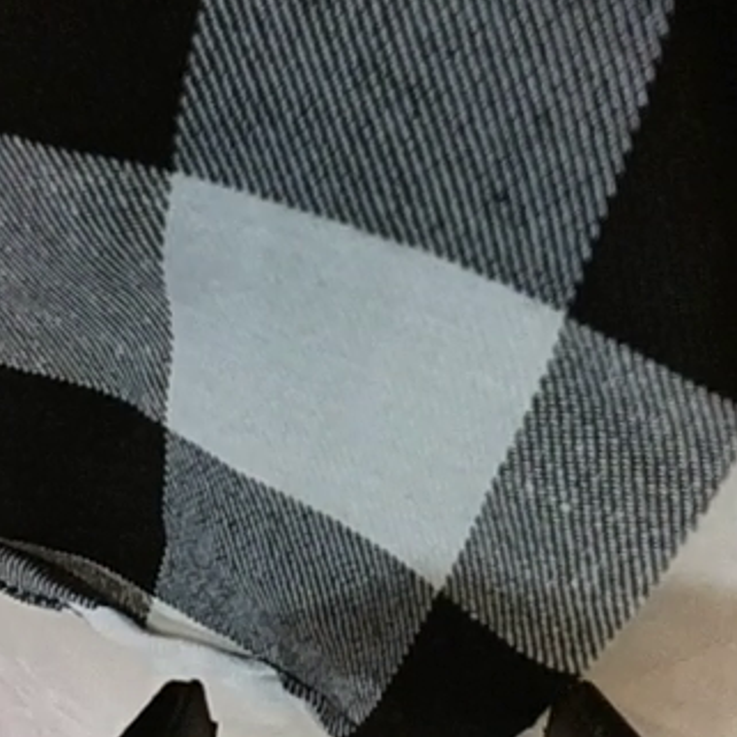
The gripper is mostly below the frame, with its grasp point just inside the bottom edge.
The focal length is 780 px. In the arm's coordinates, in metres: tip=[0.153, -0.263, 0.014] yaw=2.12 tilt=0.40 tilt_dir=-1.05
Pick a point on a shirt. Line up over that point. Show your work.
Shirt: pixel (439, 687)
Spot straight below the gripper: (398, 686)
Offset right in the picture ~ 0.005 m
Offset up in the picture ~ 0.001 m
Picture right, in the arm's axes = (cos(yaw), sin(yaw)) = (cos(2.12), sin(2.12)) = (-0.522, 0.853)
Picture up, in the arm's axes = (-sin(yaw), cos(yaw)) = (-0.853, -0.522)
Move = offset right * picture right + offset up * picture up = 0.005 * (-0.522, 0.853) + 0.001 * (-0.853, -0.522) = (-0.003, 0.004) m
New position = tip + move = (0.153, -0.263) + (-0.003, 0.004) = (0.150, -0.259) m
Length of the move = sqrt((-0.003)**2 + 0.004**2) = 0.005 m
Already lined up (within 0.02 m)? 0.005 < 0.02, so yes
